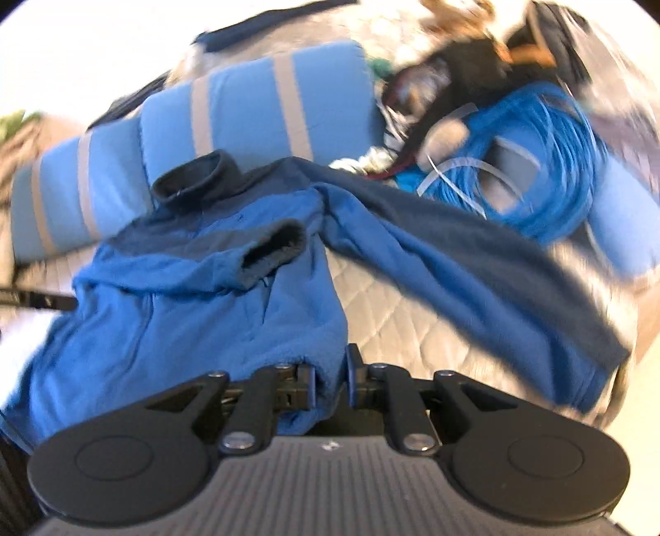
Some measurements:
Prompt: Check whether the spot at 180,198 lies at a greater depth than the spot at 471,412. (yes/no)
Response: yes

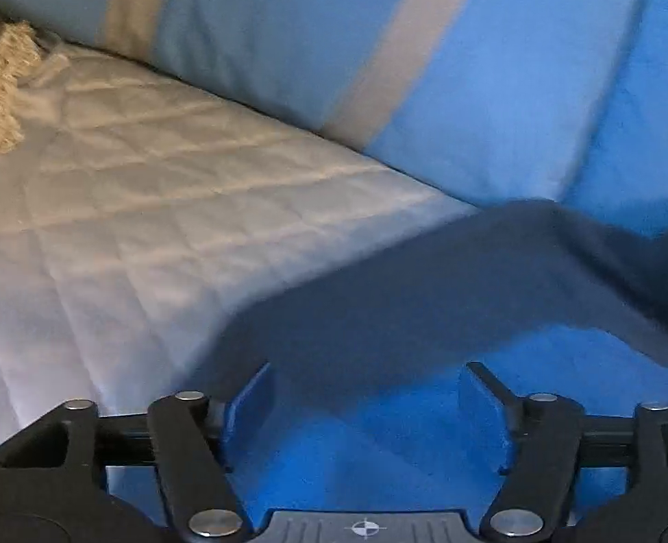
Prompt: Check whether the spot at 34,406 lies at a greater depth than the spot at 551,71. (yes/no)
Response: no

